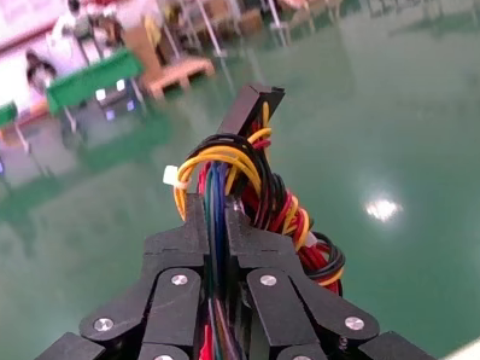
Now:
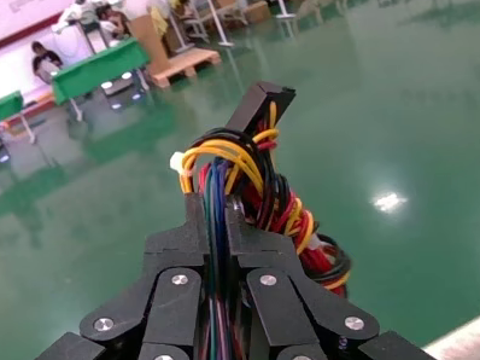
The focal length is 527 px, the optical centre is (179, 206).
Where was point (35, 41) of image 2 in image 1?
[29, 51]
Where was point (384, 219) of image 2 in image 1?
[378, 225]
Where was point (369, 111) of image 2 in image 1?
[362, 121]
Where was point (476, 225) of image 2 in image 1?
[469, 235]
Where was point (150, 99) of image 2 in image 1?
[144, 109]
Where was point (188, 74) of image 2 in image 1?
[182, 84]
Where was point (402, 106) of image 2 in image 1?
[394, 116]
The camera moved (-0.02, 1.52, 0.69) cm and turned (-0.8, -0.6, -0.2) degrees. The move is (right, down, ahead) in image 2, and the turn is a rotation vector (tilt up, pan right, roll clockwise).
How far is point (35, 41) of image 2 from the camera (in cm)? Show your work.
Match in image 1: (29, 51)
Lens distortion: small
Without the rotation = (29, 51) rotated by (0.8, 0.6, 0.2) degrees = (35, 43)
Disparity in y = 43 - 41 = 2 px, too small to triangulate
Depth by eye: about 665.8 cm
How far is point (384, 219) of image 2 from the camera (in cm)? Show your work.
Match in image 1: (378, 225)
Lens distortion: small
Without the rotation = (378, 225) rotated by (0.8, 0.6, 0.2) degrees = (384, 218)
Disparity in y = 218 - 219 = -1 px, too small to triangulate
Depth by eye: about 217.0 cm
